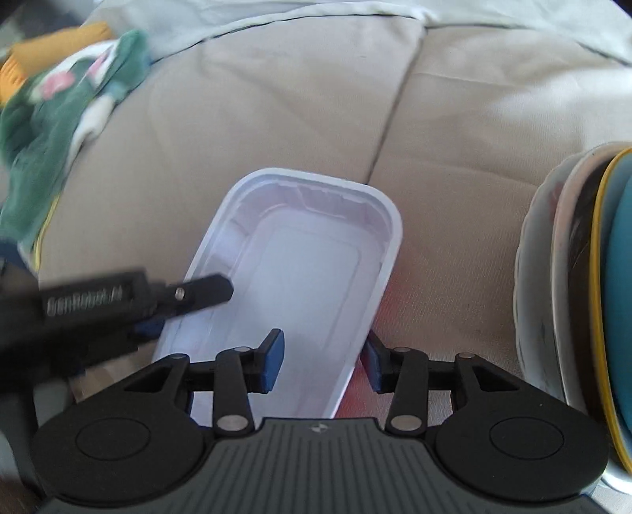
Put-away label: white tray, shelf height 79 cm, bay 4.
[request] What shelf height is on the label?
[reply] 79 cm
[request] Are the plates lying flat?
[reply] No, they're on edge.
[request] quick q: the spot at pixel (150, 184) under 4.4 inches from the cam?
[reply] no
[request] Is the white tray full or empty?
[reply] The white tray is empty.
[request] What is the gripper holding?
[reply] Nothing, its jaws are apart.
